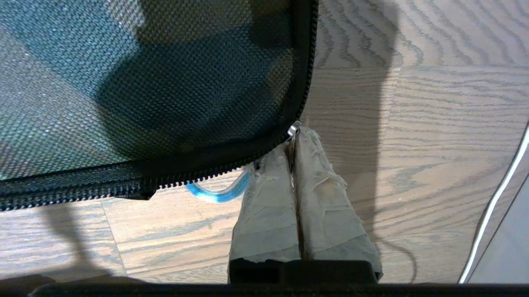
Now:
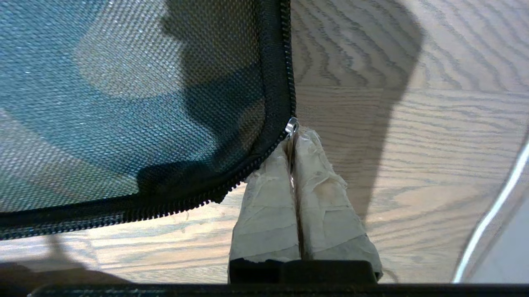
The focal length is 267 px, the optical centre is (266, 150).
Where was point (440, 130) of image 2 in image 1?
[454, 107]
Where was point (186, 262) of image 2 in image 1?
[213, 260]
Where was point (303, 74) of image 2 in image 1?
[326, 58]
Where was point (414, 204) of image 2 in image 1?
[431, 183]
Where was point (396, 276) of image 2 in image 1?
[415, 258]
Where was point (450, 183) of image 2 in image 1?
[464, 158]
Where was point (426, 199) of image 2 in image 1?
[442, 176]
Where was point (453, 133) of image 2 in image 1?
[466, 108]
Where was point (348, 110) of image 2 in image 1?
[368, 91]
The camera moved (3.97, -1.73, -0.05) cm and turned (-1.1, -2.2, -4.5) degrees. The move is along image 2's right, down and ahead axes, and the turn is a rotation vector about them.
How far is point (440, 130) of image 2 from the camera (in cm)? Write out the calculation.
In image 1: (454, 107)
Lens distortion: small
Corrected for the turn = (454, 107) rotated by (1.1, 2.2, 4.5) degrees = (473, 116)
Parallax in x = 473 - 440 = 33 px
Pixels from centre = 473 - 266 = 207 px
Depth = (focal length * move right - pixels from centre * move ahead) / parallax = (267 * 3.97 - 207 * (-0.05)) / 33 = (1059.99 - (-10.35)) / 33 = 1070.34 / 33 = 32.4 cm
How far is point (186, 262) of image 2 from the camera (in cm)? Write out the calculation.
In image 1: (213, 260)
Lens distortion: small
Corrected for the turn = (213, 260) rotated by (1.1, 2.2, 4.5) degrees = (216, 249)
Parallax in x = 216 - 186 = 30 px
Pixels from centre = 216 - 266 = -50 px
Depth = (focal length * move right - pixels from centre * move ahead) / parallax = (267 * 3.97 - (-50) * (-0.05)) / 30 = (1059.99 - 2.5) / 30 = 1057.49 / 30 = 35.2 cm
